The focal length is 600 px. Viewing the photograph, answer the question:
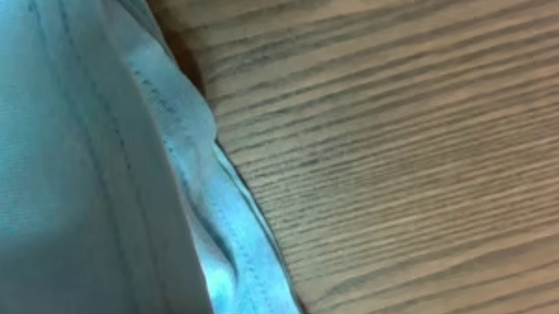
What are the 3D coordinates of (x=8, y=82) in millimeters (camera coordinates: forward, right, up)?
(151, -69, 19)

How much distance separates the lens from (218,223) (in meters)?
0.188

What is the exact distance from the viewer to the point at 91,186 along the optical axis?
0.159 metres

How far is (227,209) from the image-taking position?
7.35 inches

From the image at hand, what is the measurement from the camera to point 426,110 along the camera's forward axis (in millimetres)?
184

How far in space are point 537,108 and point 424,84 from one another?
0.039 metres

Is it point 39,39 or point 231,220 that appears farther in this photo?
point 231,220

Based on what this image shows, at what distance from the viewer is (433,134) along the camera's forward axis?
18.9 centimetres

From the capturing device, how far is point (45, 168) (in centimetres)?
15.7

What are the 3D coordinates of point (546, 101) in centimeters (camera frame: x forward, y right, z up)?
(18.9, 8.0, 1.6)

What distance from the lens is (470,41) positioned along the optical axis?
0.175 meters

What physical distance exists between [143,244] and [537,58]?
123 mm

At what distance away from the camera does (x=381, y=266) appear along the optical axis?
213mm

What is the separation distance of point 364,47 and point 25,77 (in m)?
0.090

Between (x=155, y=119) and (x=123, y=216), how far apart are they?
28 millimetres

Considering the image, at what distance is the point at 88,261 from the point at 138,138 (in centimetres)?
3.7

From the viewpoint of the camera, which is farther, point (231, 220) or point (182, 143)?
point (231, 220)

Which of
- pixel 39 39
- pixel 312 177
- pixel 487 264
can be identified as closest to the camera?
pixel 39 39

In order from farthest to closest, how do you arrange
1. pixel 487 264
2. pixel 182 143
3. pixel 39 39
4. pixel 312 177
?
1. pixel 487 264
2. pixel 312 177
3. pixel 182 143
4. pixel 39 39

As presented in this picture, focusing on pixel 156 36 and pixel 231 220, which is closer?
pixel 156 36

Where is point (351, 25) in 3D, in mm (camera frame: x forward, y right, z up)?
(166, 19, 35)

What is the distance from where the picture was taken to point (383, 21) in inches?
6.57
